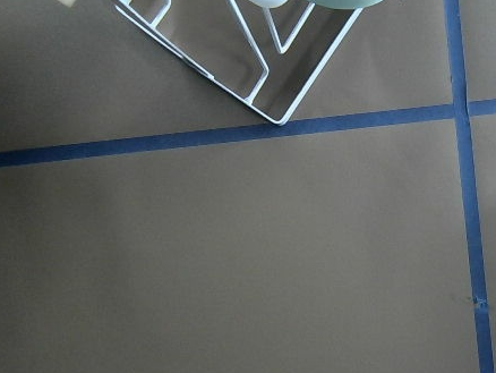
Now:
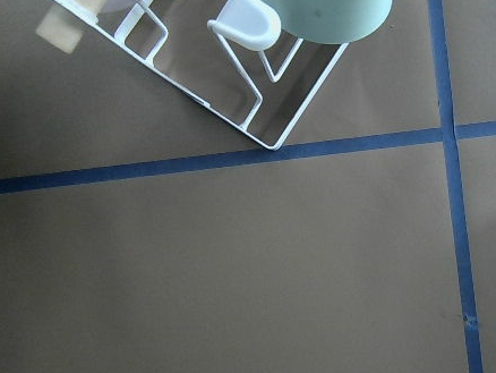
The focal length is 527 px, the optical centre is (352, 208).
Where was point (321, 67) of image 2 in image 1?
[329, 39]
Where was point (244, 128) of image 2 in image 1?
[249, 102]
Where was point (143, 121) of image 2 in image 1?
[145, 94]
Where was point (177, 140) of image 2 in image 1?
[180, 113]
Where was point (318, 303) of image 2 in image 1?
[325, 283]
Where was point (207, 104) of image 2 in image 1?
[211, 76]
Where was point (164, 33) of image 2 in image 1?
[167, 1]
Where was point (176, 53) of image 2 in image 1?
[179, 23]
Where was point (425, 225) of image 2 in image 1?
[435, 204]
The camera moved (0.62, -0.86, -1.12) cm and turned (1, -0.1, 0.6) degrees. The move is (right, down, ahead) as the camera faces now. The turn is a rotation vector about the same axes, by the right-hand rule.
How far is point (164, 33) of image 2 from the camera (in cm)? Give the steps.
Match in image 1: (167, 1)
Lens distortion: small
With the camera's turn undone = (167, 1) rotated by (-1, 0.1, -0.6) degrees = (167, 14)
Disparity in y = 14 - 33 = -19 px
Pixels from centre = 14 - 208 = -194 px
Depth = (focal length * move down - pixels from centre * move ahead) / disparity = (527 * (-0.86) - (-194) * (-1.12)) / (-19) = (-453.22 - 217.28) / (-19) = -670.5 / (-19) = 35.3 cm
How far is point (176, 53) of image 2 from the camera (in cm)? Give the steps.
Match in image 1: (179, 23)
Lens distortion: small
With the camera's turn undone = (179, 23) rotated by (-1, 0.1, -0.6) degrees = (179, 35)
Disparity in y = 35 - 53 = -18 px
Pixels from centre = 35 - 208 = -173 px
Depth = (focal length * move down - pixels from centre * move ahead) / disparity = (527 * (-0.86) - (-173) * (-1.12)) / (-18) = (-453.22 - 193.76) / (-18) = -646.98 / (-18) = 35.9 cm
